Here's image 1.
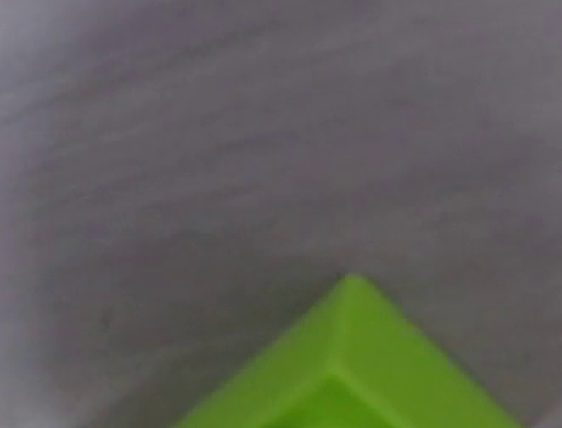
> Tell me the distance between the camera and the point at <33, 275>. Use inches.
3.4 in.
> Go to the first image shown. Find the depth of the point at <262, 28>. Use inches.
2.7 in.
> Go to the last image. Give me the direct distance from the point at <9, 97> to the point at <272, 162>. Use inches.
1.2 in.
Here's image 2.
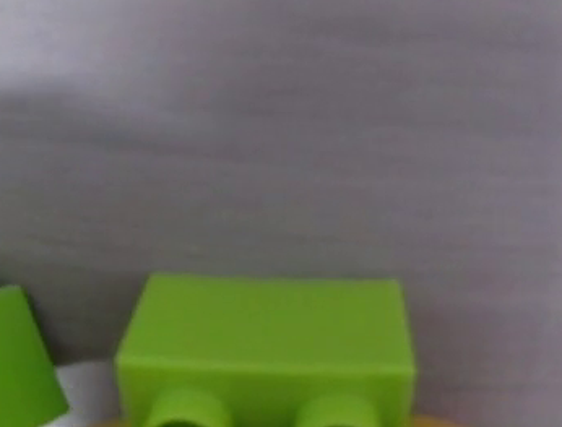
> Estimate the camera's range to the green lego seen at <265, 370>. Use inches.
2.7 in.
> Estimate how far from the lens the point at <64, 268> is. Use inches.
3.4 in.
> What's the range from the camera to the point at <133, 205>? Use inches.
3.2 in.
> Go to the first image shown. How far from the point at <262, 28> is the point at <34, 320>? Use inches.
1.9 in.
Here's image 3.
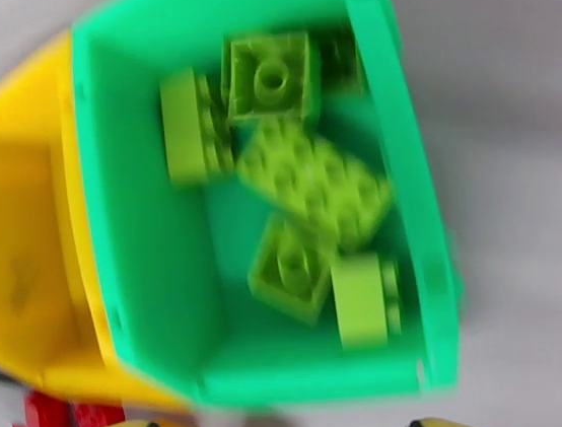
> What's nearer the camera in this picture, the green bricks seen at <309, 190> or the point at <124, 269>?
The point at <124, 269>.
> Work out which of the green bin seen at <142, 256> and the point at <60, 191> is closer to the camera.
The green bin seen at <142, 256>.
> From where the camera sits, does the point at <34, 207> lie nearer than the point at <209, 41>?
No.
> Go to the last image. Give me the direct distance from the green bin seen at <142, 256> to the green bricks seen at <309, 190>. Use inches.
2.8 in.
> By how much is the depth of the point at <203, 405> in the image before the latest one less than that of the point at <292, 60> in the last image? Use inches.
3.3 in.
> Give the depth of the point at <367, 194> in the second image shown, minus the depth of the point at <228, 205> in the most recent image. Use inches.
-5.2 in.
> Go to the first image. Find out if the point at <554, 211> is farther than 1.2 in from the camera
Yes.
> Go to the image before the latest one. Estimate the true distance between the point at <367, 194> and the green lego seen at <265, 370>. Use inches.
0.9 in.
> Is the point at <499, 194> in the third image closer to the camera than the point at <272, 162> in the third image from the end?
No.
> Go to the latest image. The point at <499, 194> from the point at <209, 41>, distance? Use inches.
5.8 in.
